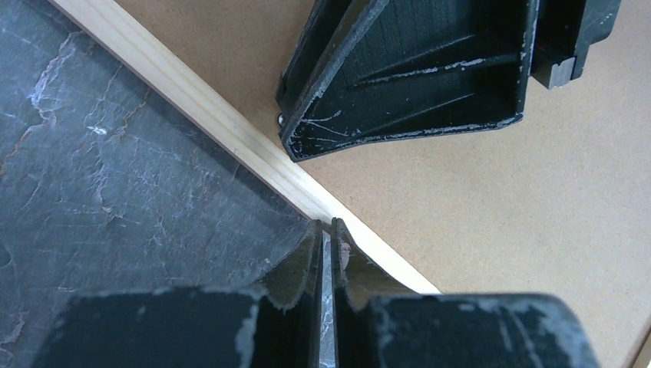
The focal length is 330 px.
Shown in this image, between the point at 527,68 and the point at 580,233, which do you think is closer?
the point at 527,68

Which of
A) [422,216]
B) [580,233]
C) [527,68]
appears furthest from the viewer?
[580,233]

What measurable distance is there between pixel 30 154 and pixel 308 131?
0.111 metres

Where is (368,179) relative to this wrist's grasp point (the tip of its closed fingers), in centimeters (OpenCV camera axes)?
(2.1, -2.2, 1.9)

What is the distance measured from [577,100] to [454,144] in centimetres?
10.6

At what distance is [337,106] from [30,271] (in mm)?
137

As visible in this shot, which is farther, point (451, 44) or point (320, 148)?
point (320, 148)

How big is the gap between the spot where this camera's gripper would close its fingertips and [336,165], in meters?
0.031

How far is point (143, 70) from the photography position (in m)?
0.124

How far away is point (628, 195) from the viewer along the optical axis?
0.243m

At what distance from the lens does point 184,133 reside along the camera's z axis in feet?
0.481

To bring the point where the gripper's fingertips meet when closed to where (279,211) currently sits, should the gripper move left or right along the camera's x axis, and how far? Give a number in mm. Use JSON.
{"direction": "left", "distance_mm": 23}

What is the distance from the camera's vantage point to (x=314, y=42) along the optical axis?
12.8cm

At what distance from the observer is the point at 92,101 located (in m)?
0.134

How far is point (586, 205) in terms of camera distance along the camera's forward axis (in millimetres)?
228

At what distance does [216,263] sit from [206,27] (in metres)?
0.104

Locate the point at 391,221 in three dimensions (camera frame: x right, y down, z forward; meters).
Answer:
(0.032, 0.019, 0.175)

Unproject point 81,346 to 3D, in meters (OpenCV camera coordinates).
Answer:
(-0.023, 0.015, 0.030)

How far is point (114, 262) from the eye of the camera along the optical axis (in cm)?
14.0

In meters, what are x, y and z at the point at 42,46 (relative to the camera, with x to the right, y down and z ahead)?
(-0.112, -0.054, 0.128)

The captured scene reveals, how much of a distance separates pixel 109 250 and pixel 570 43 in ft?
0.594

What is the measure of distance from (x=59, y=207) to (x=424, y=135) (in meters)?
0.145

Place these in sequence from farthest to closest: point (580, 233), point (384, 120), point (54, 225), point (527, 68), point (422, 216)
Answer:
point (580, 233)
point (422, 216)
point (54, 225)
point (384, 120)
point (527, 68)

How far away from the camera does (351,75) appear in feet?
0.326

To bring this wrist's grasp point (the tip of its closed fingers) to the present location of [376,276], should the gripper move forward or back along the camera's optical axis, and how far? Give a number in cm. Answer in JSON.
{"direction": "back", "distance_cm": 6.6}

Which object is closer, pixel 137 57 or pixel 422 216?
pixel 137 57

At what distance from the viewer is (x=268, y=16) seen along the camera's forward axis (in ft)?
0.479
